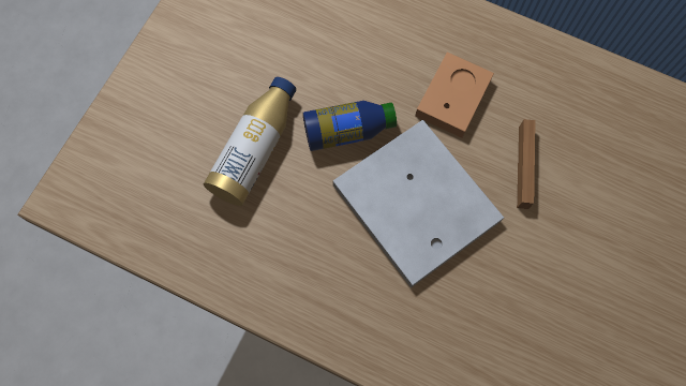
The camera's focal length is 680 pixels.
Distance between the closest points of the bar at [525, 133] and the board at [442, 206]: 2.6 centimeters
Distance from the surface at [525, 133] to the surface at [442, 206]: 13.6 centimeters
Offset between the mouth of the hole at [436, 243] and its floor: 0.6 centimeters
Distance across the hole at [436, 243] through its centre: 1.3 centimeters
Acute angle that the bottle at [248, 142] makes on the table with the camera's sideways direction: 64°
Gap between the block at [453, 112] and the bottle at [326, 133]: 3.0 centimeters
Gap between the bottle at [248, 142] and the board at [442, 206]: 7.9 centimeters
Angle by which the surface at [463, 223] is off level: 0°
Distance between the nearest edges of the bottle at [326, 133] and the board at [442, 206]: 1.0 centimeters
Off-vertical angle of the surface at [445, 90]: 89°
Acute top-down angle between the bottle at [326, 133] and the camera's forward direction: 74°
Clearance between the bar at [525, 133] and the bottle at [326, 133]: 15.0 centimeters
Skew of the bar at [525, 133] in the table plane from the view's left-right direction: 84°
